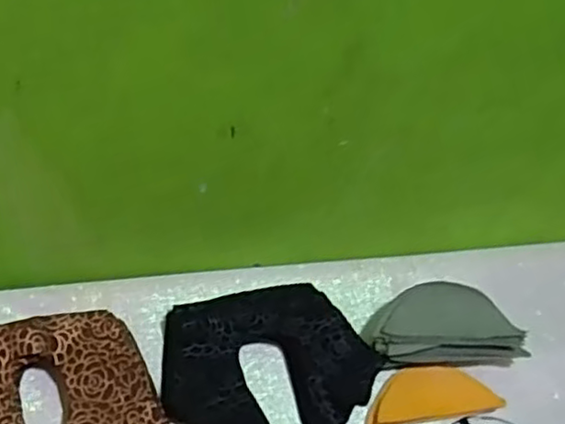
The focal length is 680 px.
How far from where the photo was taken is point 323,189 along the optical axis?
1.865ft

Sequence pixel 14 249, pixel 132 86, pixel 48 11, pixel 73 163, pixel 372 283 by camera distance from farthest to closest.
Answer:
pixel 372 283 → pixel 14 249 → pixel 73 163 → pixel 132 86 → pixel 48 11

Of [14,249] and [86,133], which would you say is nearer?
[86,133]

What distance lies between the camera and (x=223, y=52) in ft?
1.422

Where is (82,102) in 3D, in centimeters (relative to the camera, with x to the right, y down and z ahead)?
(-13.5, -7.4, 44.7)

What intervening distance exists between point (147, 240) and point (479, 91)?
286 millimetres

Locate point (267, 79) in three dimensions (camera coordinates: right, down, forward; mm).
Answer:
(-11, -89, 463)

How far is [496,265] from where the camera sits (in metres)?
0.641

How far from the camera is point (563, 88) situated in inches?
21.43

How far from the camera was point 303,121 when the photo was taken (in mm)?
504

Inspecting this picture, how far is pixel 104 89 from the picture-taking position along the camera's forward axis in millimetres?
441

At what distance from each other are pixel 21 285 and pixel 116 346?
0.120 m

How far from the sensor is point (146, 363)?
557 mm

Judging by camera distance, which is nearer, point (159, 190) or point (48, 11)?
point (48, 11)

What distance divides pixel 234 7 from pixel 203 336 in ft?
0.848

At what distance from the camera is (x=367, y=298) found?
63.1 centimetres

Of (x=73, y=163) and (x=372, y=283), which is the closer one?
(x=73, y=163)

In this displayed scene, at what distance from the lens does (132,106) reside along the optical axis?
0.456 m

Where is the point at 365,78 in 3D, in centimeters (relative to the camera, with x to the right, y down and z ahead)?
(5.6, -9.2, 49.0)

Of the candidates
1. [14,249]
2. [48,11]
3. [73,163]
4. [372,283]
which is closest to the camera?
[48,11]

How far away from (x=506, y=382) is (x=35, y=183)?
44.1cm

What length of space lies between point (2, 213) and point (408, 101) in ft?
1.057

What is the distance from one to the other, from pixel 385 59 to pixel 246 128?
0.346ft
